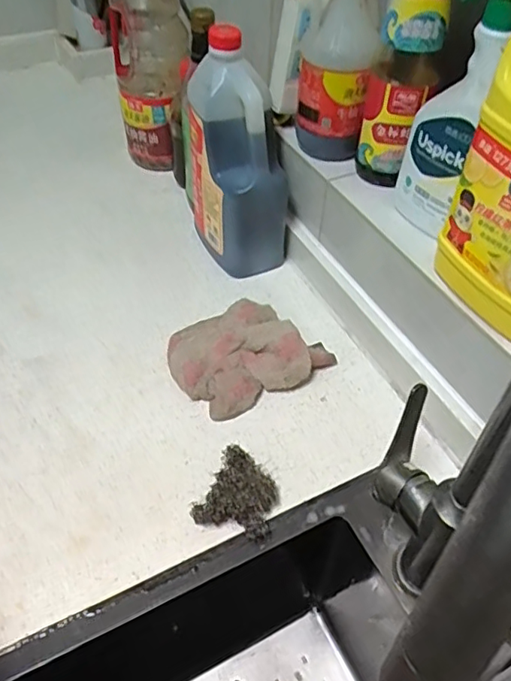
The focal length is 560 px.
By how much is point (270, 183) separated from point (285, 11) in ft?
0.64

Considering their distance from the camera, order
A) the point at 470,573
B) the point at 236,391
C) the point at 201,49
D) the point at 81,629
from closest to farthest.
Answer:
the point at 470,573, the point at 81,629, the point at 236,391, the point at 201,49

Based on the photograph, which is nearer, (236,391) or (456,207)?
(456,207)

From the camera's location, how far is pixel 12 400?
592 millimetres

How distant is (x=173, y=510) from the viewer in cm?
51.1

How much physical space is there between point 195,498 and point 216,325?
0.698 feet

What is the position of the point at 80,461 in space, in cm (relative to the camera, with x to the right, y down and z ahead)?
(-17.0, 11.7, 54.8)

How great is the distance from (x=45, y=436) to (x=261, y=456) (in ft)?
0.71

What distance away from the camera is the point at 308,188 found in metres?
0.69

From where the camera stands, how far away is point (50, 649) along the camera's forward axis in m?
0.44

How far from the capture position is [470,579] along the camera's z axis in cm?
14.1

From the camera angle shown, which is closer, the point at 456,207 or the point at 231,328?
the point at 456,207

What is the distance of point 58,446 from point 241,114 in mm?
401

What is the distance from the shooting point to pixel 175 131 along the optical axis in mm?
829

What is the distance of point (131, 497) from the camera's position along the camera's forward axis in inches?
20.49

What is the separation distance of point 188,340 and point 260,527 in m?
0.22

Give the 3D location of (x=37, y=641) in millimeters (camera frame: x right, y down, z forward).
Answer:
(-169, 234, 442)

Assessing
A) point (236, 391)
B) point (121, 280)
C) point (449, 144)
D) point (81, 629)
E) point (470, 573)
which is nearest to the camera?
point (470, 573)

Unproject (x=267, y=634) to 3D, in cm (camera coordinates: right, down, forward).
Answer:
(1.4, 32.7, 63.0)

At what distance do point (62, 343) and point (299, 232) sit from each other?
31.5 centimetres

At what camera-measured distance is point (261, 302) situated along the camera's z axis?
678 mm

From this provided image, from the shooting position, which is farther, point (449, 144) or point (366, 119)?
point (366, 119)

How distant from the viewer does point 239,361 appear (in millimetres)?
611
